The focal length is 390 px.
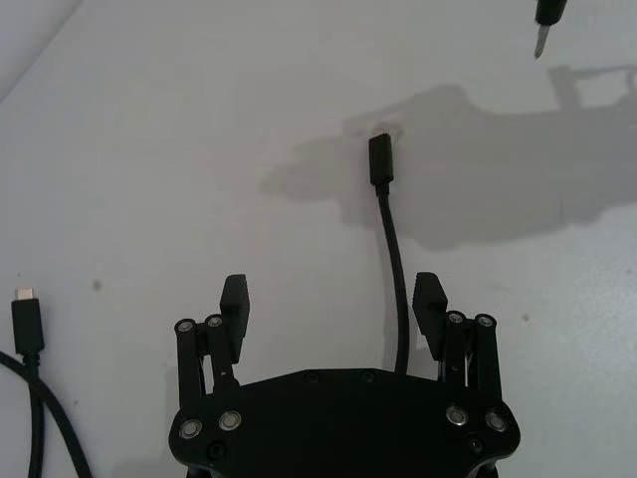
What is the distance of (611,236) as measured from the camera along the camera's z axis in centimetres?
21.3

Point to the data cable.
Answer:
[393, 239]

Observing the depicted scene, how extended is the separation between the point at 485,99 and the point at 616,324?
0.155 metres

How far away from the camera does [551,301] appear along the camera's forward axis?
204 millimetres

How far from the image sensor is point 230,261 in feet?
0.792

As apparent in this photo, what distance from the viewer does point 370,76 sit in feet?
0.926

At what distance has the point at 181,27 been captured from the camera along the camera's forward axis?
33.3 centimetres

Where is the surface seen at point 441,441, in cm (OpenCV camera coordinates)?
(3.0, 5.1, 9.6)

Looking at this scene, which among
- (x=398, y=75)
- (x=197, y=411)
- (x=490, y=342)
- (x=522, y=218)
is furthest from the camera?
(x=398, y=75)

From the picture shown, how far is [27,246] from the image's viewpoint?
0.267m

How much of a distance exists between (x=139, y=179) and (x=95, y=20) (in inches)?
7.28

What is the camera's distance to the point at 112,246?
25.9 cm

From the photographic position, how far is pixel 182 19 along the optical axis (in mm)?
337

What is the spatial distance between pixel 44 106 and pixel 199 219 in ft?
0.598

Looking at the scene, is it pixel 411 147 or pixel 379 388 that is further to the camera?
pixel 411 147

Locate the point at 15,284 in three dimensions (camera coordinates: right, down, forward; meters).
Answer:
(-0.201, 0.034, 0.257)

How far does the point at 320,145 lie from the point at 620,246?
18.3 centimetres
